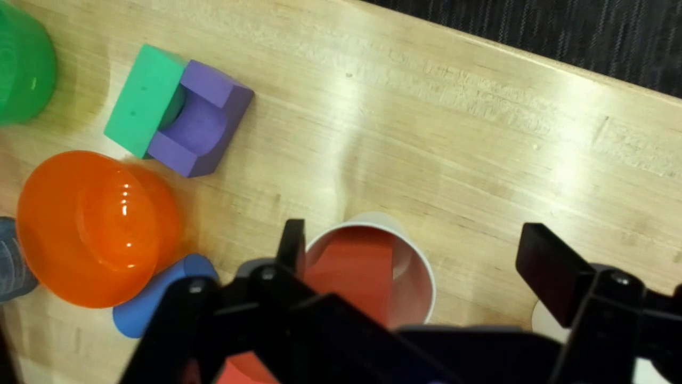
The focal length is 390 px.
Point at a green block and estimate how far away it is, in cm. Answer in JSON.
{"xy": [147, 101], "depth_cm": 28.1}
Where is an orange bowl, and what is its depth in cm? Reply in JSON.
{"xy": [96, 229], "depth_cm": 33.7}
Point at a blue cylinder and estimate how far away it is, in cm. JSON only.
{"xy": [144, 304], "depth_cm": 29.7}
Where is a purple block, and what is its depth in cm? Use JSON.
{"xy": [202, 124], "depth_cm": 29.4}
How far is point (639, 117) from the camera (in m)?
0.27
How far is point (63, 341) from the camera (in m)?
0.36
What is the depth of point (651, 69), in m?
1.15
